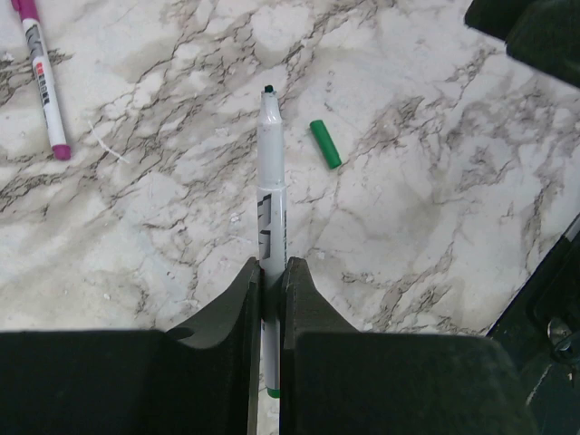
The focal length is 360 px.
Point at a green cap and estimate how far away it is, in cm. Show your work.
Pixel: (317, 126)
Endpoints: (314, 120), (336, 166)
Size in the image = √((336 − 314)² + (166 − 120)²) = 51 px
True size ≈ 4.2 cm
Depth = focal length × true size ÷ size in the image = 360 × 4.2 ÷ 51 = 29.6 cm
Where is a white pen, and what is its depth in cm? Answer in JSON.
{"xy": [270, 133], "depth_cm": 11.1}
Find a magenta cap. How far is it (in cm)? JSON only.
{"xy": [61, 151], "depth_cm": 22.6}
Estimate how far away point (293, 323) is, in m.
0.080
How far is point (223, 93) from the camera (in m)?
0.282
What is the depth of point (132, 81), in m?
0.260
